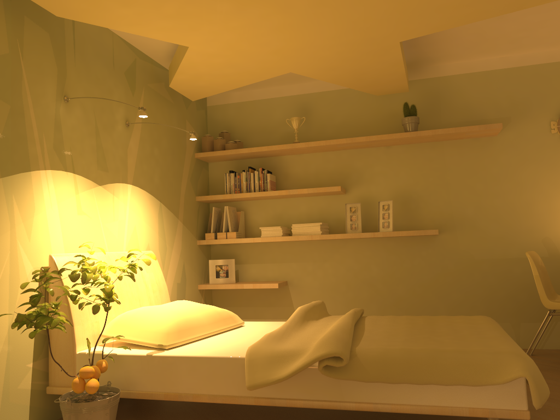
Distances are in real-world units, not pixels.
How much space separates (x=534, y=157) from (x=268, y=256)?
2.40 m

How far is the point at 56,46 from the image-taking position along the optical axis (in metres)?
2.78

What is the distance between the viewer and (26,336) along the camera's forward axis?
2.45 meters

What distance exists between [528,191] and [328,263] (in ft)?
5.74

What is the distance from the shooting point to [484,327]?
2.51 meters

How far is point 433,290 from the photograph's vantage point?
410cm

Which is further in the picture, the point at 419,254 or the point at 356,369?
the point at 419,254

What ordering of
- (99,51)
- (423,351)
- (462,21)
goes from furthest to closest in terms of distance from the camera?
(99,51), (462,21), (423,351)

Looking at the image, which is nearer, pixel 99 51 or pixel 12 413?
pixel 12 413

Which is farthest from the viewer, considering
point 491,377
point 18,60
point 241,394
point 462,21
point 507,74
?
point 507,74

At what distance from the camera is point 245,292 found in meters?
4.55

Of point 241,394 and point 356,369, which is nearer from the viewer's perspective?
point 356,369

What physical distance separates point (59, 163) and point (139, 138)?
35.1 inches

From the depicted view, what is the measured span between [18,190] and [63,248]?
0.44m

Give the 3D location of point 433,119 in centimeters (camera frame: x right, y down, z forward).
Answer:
(133, -78, 418)

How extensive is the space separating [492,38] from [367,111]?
45.0 inches

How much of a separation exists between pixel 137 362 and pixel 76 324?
42 cm

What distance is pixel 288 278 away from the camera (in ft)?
14.6

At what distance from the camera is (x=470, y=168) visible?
13.4 feet

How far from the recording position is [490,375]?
189cm

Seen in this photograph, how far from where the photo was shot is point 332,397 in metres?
2.11

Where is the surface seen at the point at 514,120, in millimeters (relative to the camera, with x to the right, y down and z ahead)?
(1940, -743, 4005)

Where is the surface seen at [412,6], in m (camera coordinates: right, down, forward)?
(0.72, -1.10, 2.63)
